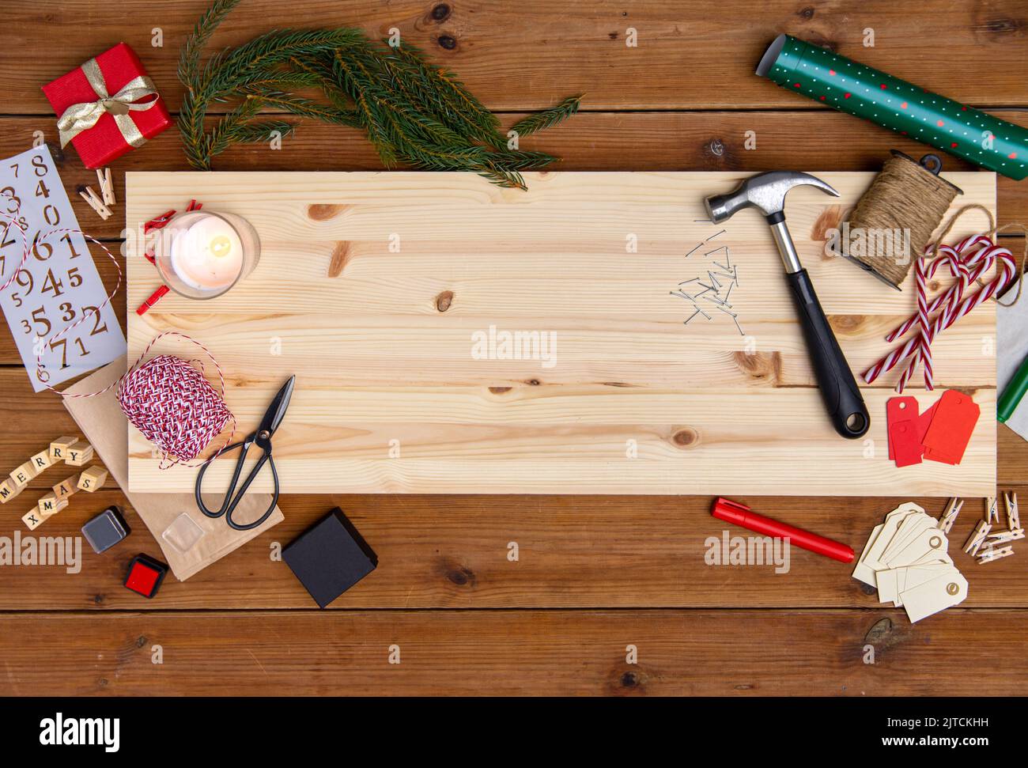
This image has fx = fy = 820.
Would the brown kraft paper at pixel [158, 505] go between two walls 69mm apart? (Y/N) N
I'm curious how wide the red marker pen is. 15mm
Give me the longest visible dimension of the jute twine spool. 117mm
